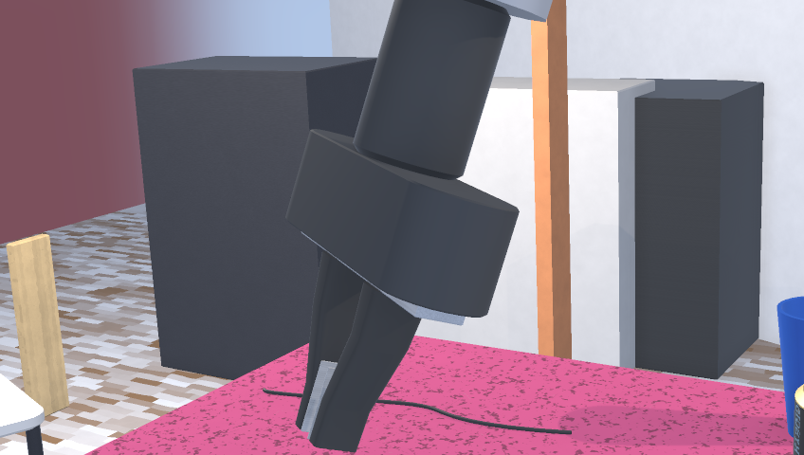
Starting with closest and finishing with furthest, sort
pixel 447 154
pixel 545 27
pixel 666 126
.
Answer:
pixel 447 154 → pixel 545 27 → pixel 666 126

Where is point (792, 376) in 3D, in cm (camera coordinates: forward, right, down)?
(84.2, 27.5, 10.5)

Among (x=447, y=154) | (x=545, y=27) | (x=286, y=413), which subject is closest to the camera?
(x=447, y=154)

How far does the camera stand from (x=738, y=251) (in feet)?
11.789

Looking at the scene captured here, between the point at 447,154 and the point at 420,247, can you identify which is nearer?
the point at 420,247

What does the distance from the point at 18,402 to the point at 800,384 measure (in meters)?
1.824

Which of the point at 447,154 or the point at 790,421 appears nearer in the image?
the point at 447,154

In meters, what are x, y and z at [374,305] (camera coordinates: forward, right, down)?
(0.505, -0.012, 0.033)

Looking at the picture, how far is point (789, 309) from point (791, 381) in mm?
54

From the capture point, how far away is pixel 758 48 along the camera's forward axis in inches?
144.75

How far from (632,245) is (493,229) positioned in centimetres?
315.9

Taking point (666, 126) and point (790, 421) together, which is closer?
point (790, 421)

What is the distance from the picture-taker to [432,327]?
3.881 metres

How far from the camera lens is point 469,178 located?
368.4cm

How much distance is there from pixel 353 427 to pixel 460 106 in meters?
0.151

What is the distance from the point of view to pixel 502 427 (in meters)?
0.898

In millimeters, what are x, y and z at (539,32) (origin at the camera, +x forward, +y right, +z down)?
(2800, 321, -456)

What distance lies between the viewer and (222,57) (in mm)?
3905

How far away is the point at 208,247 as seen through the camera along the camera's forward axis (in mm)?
3653

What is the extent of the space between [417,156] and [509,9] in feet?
0.246

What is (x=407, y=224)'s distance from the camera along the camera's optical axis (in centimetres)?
46.8

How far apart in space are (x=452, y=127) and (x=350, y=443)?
0.149 metres

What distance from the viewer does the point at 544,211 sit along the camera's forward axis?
2.895 metres
